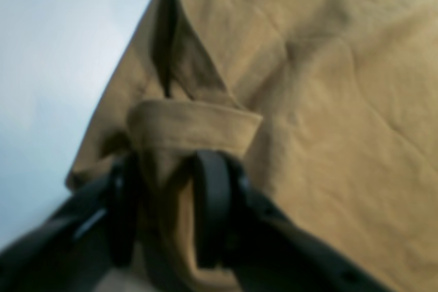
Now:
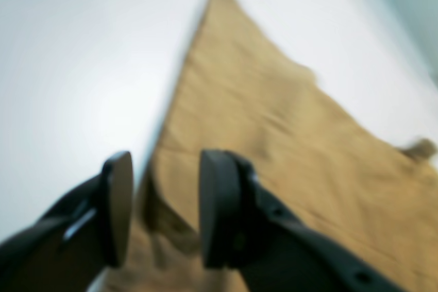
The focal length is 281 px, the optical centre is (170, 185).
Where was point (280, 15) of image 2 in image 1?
out of view
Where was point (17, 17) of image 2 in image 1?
out of view
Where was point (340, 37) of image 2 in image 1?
out of view
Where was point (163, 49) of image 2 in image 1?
out of view
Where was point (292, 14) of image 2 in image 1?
out of view
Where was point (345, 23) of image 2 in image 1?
out of view
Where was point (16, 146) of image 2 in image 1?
[57, 98]
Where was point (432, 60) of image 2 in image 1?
out of view
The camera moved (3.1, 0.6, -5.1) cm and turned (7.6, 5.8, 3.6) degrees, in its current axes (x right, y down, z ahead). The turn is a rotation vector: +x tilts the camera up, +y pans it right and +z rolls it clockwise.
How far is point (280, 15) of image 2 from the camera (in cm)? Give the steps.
Match in image 1: out of view, so can't triangulate
Estimated depth ≈ 36.7 cm
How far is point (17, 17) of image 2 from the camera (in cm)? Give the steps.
Match in image 1: out of view, so can't triangulate
Estimated depth ≈ 20.1 cm
